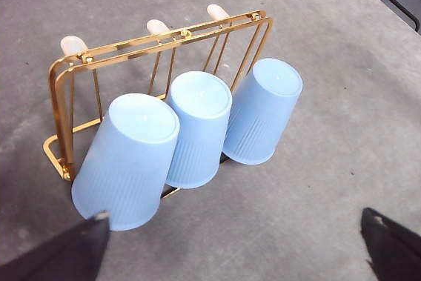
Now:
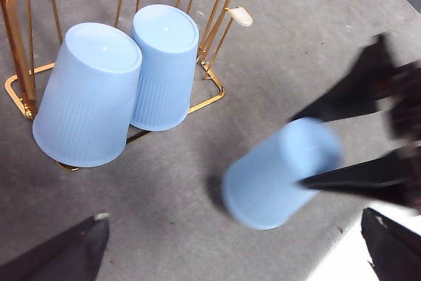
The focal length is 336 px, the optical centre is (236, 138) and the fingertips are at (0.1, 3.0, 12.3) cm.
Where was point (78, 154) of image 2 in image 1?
[115, 218]
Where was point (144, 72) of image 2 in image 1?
[180, 136]
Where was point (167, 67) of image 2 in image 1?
[201, 130]
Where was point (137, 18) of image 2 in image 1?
[174, 86]
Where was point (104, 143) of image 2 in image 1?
[141, 207]
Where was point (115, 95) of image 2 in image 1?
[153, 162]
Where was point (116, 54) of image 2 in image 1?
[155, 124]
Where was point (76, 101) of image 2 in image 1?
[116, 169]
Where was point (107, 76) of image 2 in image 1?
[147, 147]
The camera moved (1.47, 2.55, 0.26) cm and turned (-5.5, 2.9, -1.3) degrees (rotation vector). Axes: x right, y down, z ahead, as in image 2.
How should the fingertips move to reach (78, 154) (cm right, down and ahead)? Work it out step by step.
Same point in image 1: (115, 218)
Lens distortion: small
With the camera's turn undone = (115, 218) rotated by (5.5, -2.9, 1.3) degrees = (96, 183)
Parallax in y = 183 - 154 = 29 px
Pixels from centre = 183 - 138 = 45 px
Depth = (focal length × move down - pixels from centre × move ahead) / parallax = (336 × 2.55 - 45 × 0.26) / 29 = (856.8 - 11.7) / 29 = 845.1 / 29 = 29.1 cm
Right of the camera = (x - centre x) × depth / focal length = (78 - 236) × 29.1 / 336 = -13.7 cm
Down from the camera = (y - centre y) × depth / focal length = (154 - 138) × 29.1 / 336 = 1.4 cm
From the fingertips = (right, down, depth) - fingertips = (-13.7, 1.4, 29.1) - (0.1, 3.0, 12.3) = (-13.8, -1.6, 16.8) cm
Would the fingertips close on that exact spot? no
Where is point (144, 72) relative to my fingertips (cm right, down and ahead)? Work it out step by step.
Same point in image 1: (180, 136)
Lens distortion: small
With the camera's turn undone = (180, 136) rotated by (5.5, -2.9, 1.3) degrees = (162, 102)
Parallax in y = 102 - 72 = 30 px
Pixels from centre = 102 - 138 = -36 px
Depth = (focal length × move down - pixels from centre × move ahead) / parallax = (336 × 2.55 - (-36) × 0.26) / 30 = (856.8 - (-9.36)) / 30 = 866.16 / 30 = 28.9 cm
Right of the camera = (x - centre x) × depth / focal length = (144 - 236) × 28.9 / 336 = -7.9 cm
Down from the camera = (y - centre y) × depth / focal length = (72 - 138) × 28.9 / 336 = -5.7 cm
From the fingertips = (right, down, depth) - fingertips = (-7.9, -5.7, 28.9) - (0.1, 3.0, 12.3) = (-8.0, -8.7, 16.6) cm
Would the fingertips close on that exact spot? no
